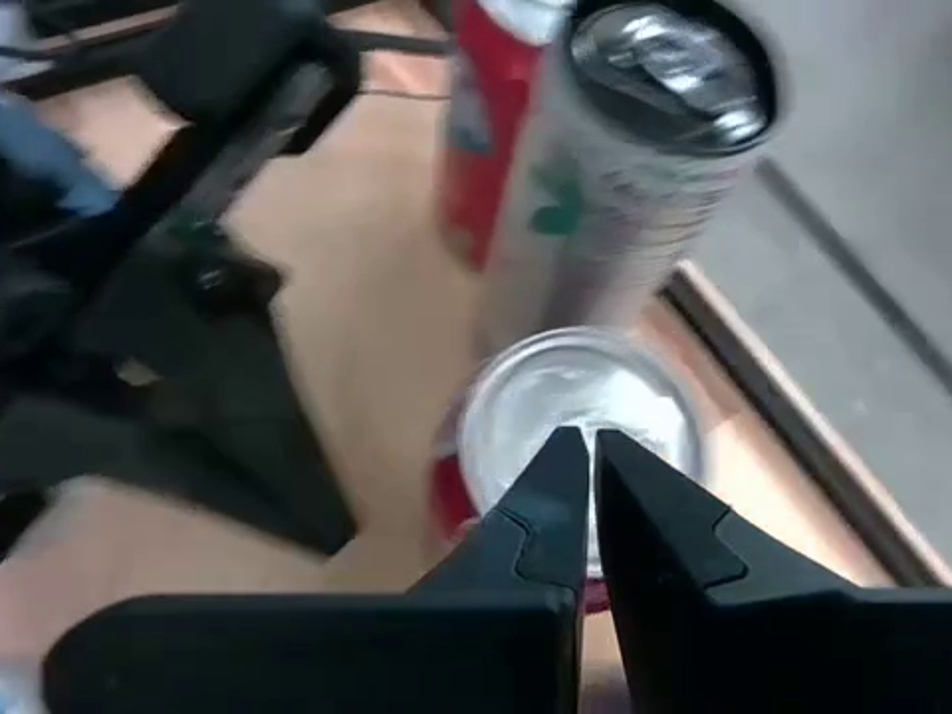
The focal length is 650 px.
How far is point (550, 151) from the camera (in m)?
0.148
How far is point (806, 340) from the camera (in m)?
1.549
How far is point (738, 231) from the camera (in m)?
1.657
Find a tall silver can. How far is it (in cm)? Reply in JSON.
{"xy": [653, 110], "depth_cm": 13.5}
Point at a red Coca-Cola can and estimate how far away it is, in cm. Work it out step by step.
Pixel: (578, 377)
Endpoints: (437, 453), (686, 391)
Size in pixels = sqrt((686 - 437)**2 + (453 - 391)**2) = 257 px
Physical size ~ 5.7 cm
Distance = focal length * physical size / size in pixels = 650 * 5.7 / 257 = 14.4 cm
